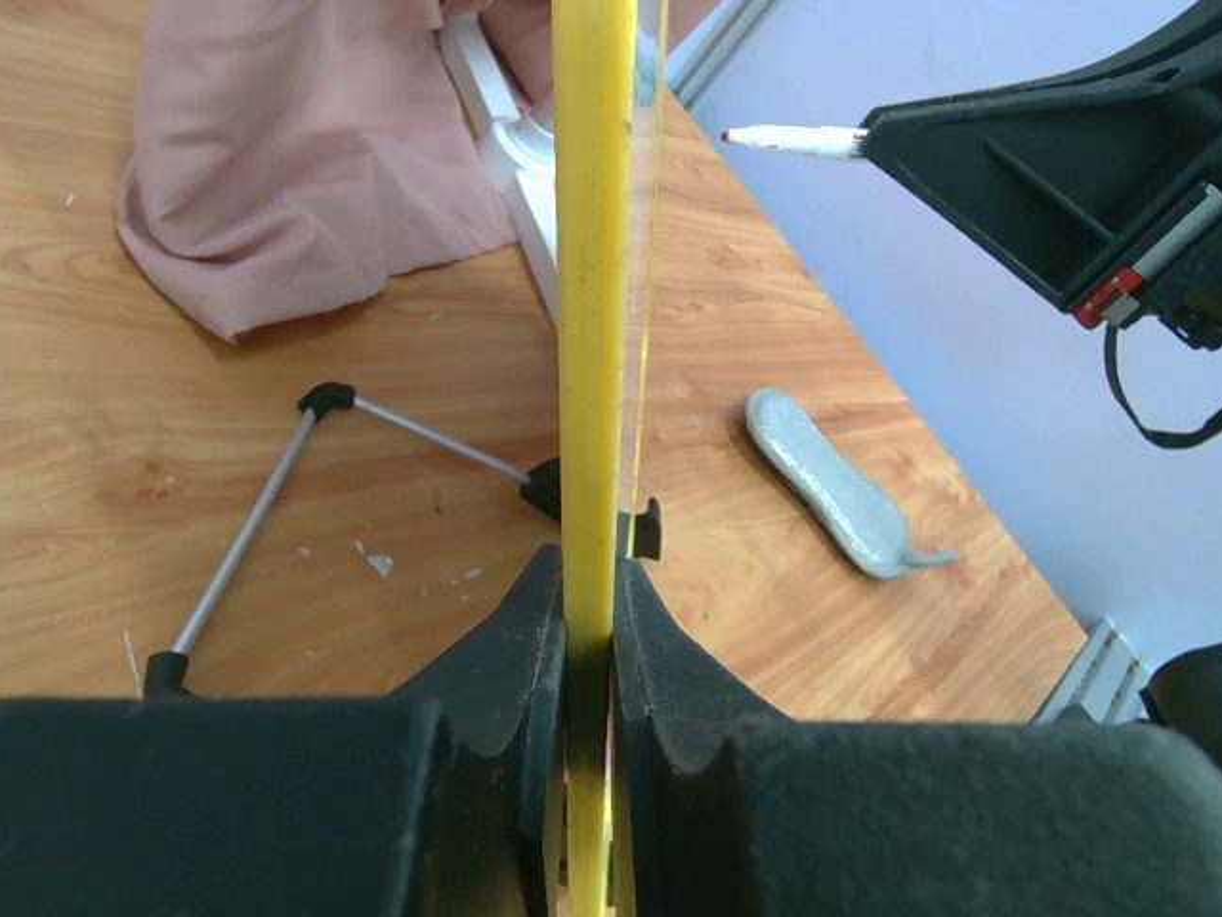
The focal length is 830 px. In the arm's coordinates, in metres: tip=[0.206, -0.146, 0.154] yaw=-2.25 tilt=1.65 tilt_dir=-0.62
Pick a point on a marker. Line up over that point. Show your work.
Marker: at (810, 142)
Going straight down, the gripper lands at: (294, 840)
Gap right in the image: about 0.050 m
Gap up in the image: about 0.167 m
Image right, in the arm's axes = (cos(yaw), sin(yaw)) = (cos(-2.25), sin(-2.25)) = (-0.628, -0.778)
Image up, in the arm's axes = (-sin(yaw), cos(yaw)) = (0.778, -0.628)
Move = gap right * image right + gap up * image up = 0.050 * (-0.628, -0.778) + 0.167 * (0.778, -0.628) = (0.099, -0.144) m
Target = tip + move = (0.206, -0.146) + (0.099, -0.144) = (0.305, -0.290) m
Distance to move = sqrt(0.099^2 + (-0.144)^2) = 0.175 m
Already lined up (within 0.02 m)? 0.175 >= 0.02, so no
